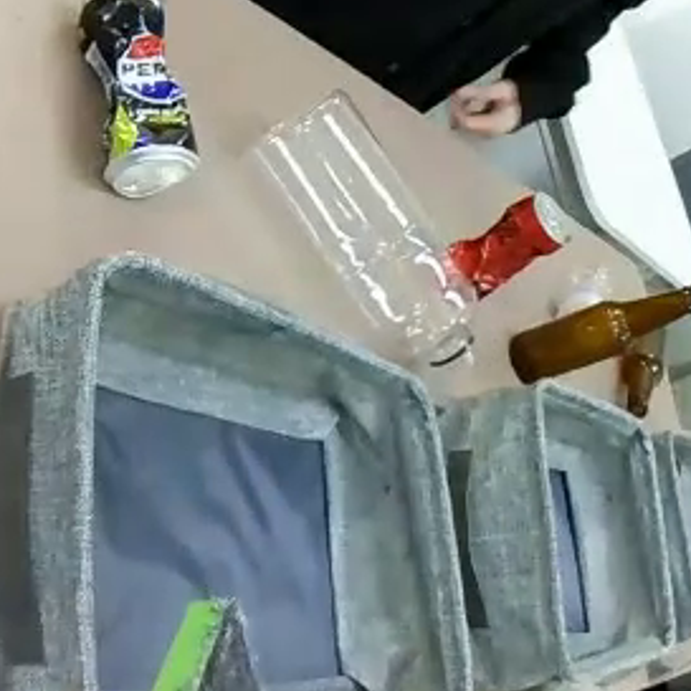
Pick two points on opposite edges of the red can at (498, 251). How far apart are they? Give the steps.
True size ≈ 10.1 cm
Edges: (464, 275), (558, 211)
Size in pixels = √((558 - 464)² + (275 - 211)²) = 114 px
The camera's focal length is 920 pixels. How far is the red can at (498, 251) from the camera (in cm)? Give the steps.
Depth = focal length · true size / size in pixels = 920 · 10.1 / 114 = 81.5 cm
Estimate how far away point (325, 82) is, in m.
0.78
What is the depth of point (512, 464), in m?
0.63
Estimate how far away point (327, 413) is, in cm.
60.2
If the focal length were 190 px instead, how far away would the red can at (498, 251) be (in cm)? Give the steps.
Depth = focal length · true size / size in pixels = 190 · 10.1 / 114 = 16.8 cm
